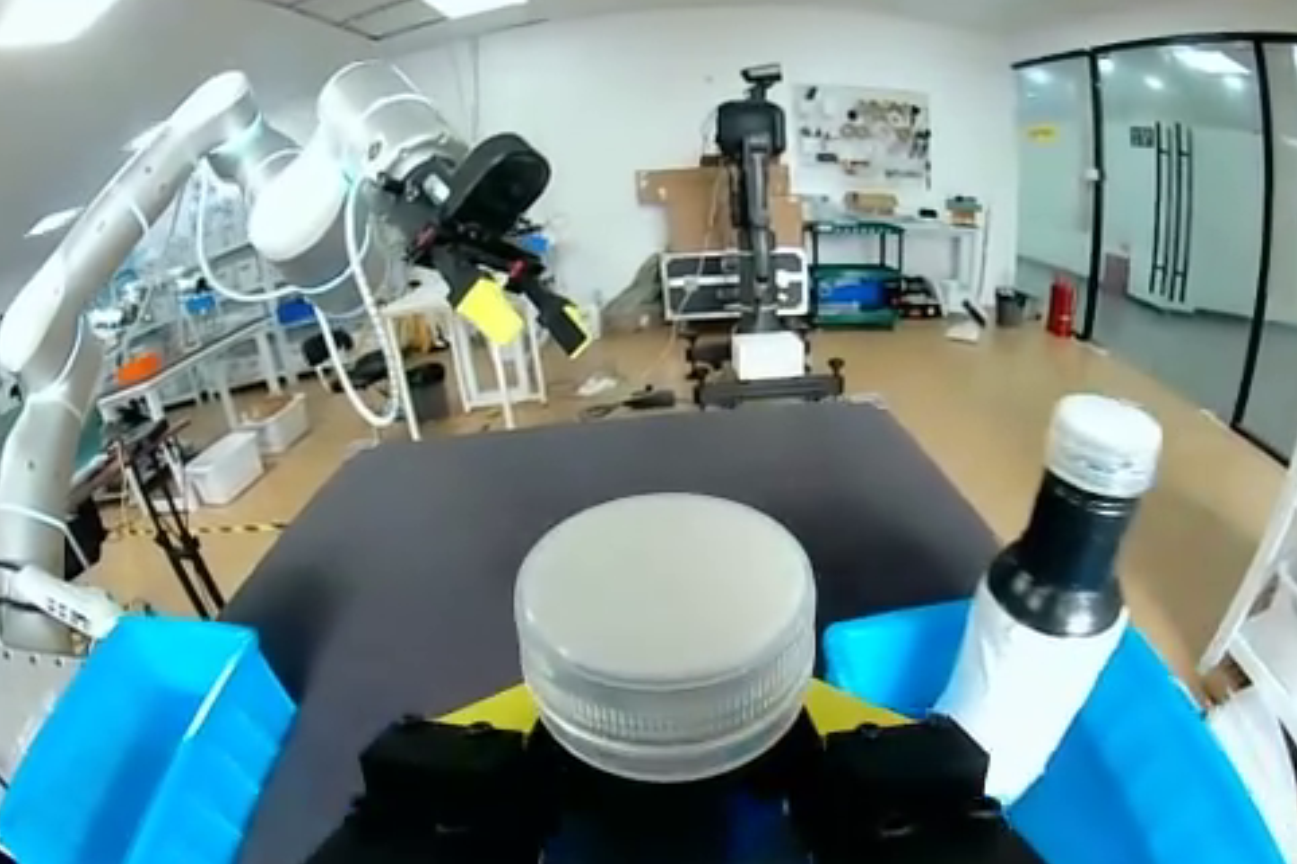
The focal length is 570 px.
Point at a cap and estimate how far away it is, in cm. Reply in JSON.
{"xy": [668, 628], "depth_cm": 7.4}
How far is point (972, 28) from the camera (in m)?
3.209
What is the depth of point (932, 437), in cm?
235.5
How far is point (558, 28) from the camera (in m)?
3.133
